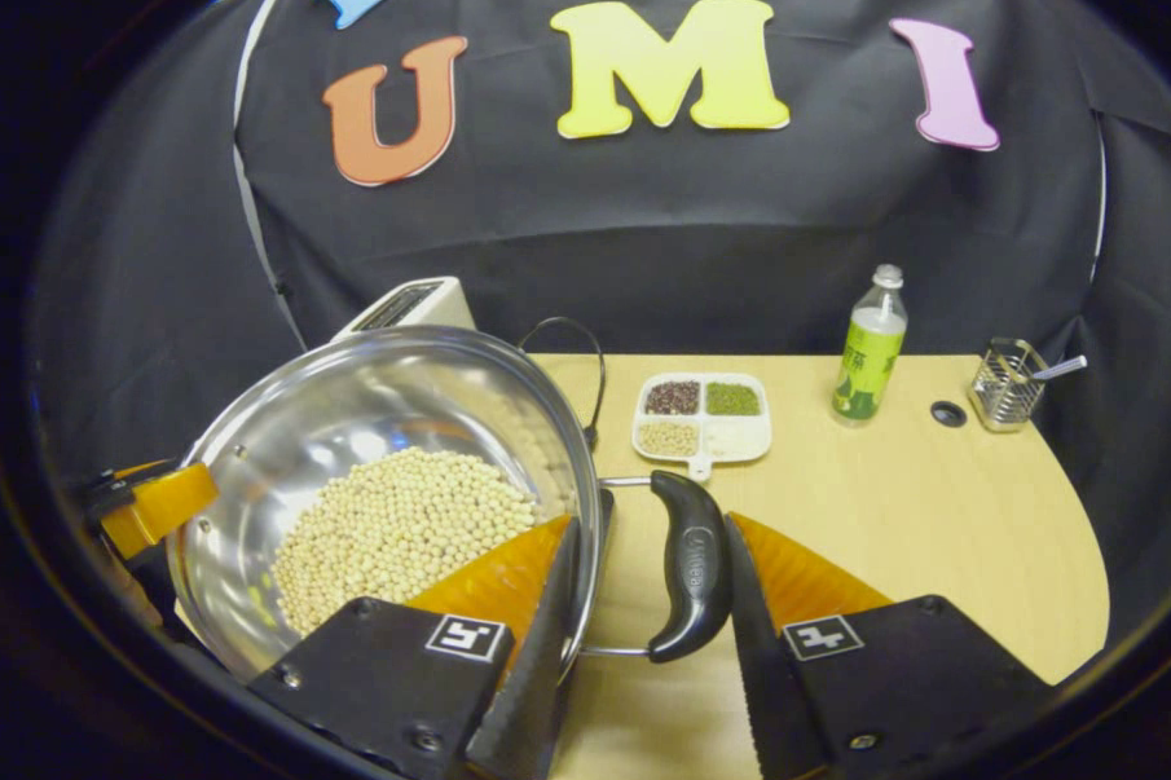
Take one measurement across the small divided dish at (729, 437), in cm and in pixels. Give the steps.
Real size ≈ 16.1 cm
Opposite edges: (632, 427), (770, 427)
Size in pixels = 770 - 632 = 138 px
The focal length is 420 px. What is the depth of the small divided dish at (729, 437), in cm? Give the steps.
Depth = focal length * real size / size in pixels = 420 * 16.1 / 138 = 49.0 cm
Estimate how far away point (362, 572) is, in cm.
15.0
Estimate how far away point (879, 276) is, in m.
0.367
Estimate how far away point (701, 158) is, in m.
0.560
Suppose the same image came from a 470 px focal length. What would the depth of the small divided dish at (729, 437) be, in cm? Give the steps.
Depth = focal length * real size / size in pixels = 470 * 16.1 / 138 = 54.8 cm
